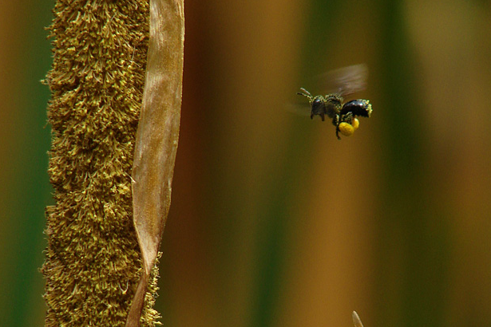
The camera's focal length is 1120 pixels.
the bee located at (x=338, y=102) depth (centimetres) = 16.7
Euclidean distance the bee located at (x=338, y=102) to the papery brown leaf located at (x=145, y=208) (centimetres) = 4.3
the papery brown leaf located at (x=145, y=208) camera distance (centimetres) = 13.8
